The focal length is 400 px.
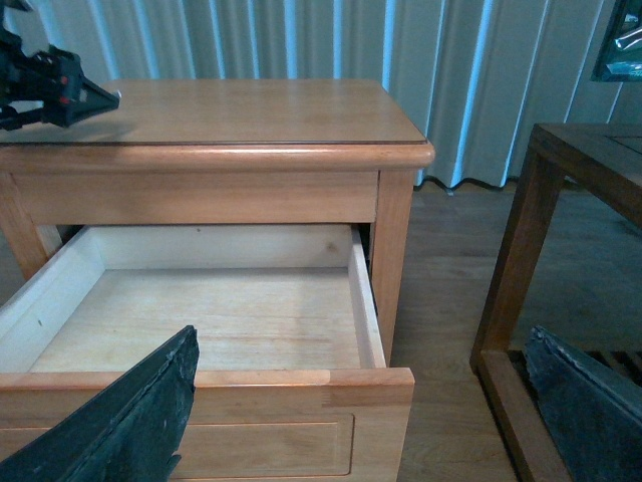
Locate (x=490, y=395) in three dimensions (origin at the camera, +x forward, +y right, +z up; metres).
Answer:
(0.691, 0.293, -0.260)

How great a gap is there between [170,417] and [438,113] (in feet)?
5.059

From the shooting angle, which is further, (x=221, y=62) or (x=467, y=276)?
(x=221, y=62)

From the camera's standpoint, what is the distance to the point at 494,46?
1294 millimetres

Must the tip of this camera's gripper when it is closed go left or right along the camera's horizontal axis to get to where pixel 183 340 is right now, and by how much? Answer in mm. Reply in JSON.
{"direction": "left", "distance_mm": 39}

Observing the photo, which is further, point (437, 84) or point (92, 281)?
point (437, 84)

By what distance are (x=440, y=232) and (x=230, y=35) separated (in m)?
0.948

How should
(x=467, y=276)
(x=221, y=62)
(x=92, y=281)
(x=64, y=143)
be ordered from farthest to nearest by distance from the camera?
(x=221, y=62)
(x=467, y=276)
(x=92, y=281)
(x=64, y=143)

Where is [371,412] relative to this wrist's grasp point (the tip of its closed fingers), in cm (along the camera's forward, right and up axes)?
(17.1, 2.6, -9.1)

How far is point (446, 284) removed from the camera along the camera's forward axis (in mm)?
1024

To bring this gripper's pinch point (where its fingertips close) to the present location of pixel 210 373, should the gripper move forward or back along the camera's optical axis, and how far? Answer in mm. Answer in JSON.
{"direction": "forward", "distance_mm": 163}

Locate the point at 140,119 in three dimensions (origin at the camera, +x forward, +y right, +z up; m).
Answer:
(0.464, -0.211, 0.147)

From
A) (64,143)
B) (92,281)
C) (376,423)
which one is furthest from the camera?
(92,281)

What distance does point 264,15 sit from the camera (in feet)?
4.222

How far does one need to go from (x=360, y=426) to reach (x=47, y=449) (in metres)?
0.247

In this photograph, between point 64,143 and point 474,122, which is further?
point 474,122

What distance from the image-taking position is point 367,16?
1274 mm

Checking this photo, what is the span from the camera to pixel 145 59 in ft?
4.366

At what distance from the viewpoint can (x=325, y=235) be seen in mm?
508

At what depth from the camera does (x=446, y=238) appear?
122.6cm

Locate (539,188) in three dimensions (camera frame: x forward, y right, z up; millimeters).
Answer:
(566, 310, 82)

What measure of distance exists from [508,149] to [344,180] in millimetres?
1245

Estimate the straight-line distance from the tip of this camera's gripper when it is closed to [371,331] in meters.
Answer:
0.254

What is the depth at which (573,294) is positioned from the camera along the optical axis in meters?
1.004

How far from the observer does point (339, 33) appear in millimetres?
1310

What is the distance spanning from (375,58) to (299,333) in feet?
3.871

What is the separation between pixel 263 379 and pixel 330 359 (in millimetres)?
154
